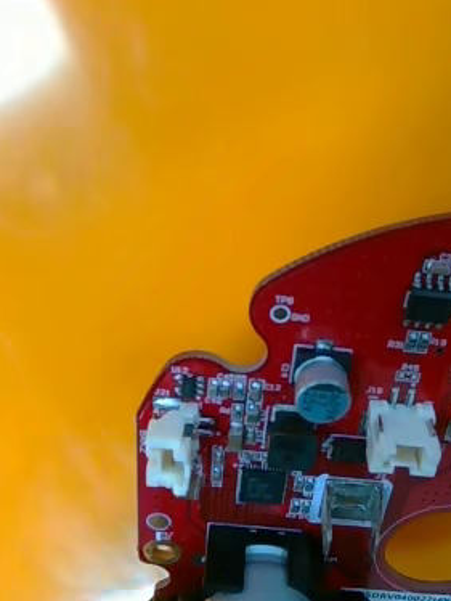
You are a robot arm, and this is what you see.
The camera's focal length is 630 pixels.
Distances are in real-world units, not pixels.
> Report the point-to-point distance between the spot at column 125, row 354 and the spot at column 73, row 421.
About 0.6 in.
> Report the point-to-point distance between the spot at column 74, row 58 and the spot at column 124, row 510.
About 3.1 in.
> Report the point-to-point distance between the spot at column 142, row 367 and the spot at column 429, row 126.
About 2.5 in.
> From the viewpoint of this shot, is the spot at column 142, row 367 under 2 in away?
No.
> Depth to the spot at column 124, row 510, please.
About 4.7 in.
